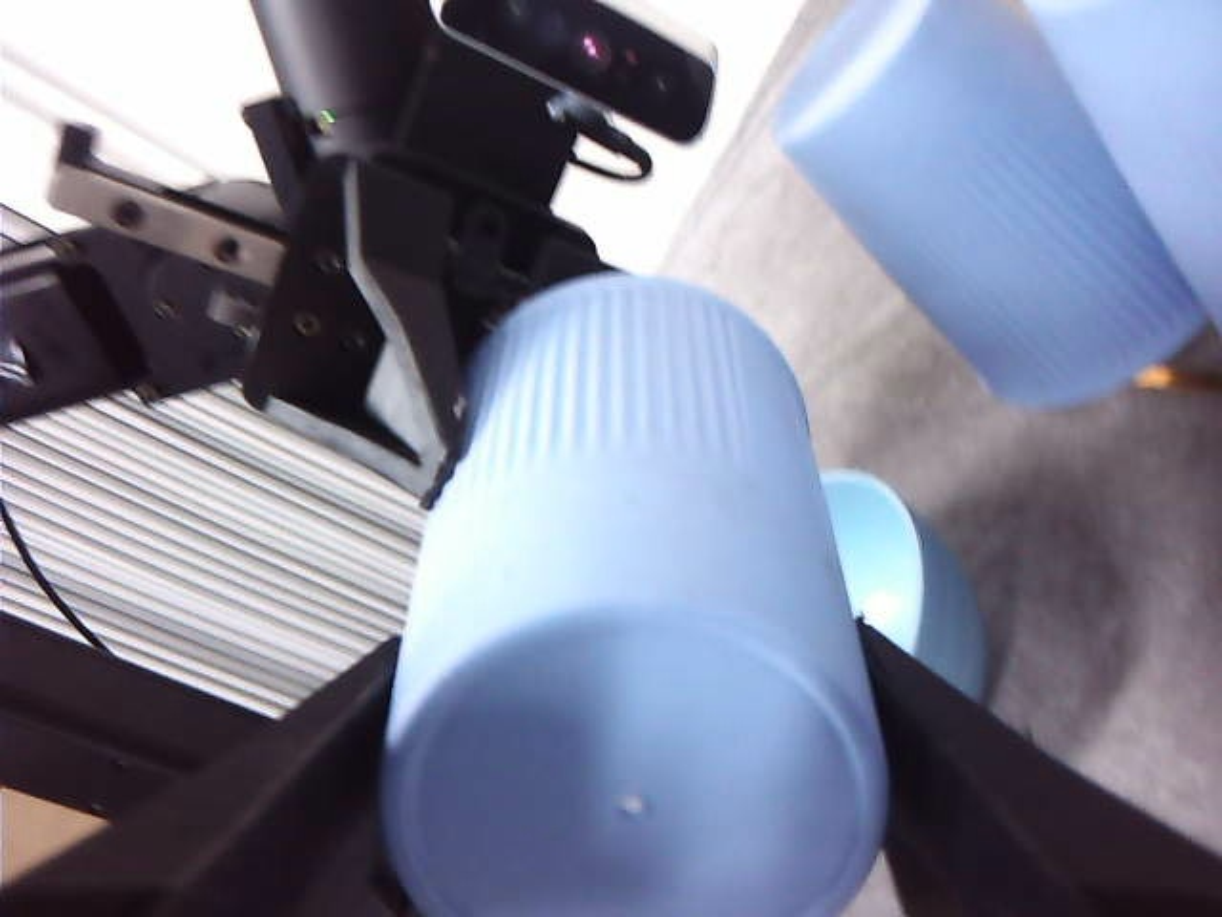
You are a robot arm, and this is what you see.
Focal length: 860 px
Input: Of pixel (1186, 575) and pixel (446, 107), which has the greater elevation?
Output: pixel (446, 107)
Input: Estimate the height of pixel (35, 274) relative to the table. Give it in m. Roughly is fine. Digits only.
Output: 0.28
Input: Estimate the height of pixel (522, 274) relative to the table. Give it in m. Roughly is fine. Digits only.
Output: 0.19
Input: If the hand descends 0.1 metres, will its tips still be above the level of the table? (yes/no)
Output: Yes
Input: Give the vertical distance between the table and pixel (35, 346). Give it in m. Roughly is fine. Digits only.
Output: 0.28
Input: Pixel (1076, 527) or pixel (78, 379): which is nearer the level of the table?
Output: pixel (1076, 527)
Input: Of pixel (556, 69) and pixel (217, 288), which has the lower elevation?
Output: pixel (556, 69)
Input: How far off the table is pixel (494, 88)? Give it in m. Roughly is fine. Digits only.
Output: 0.21
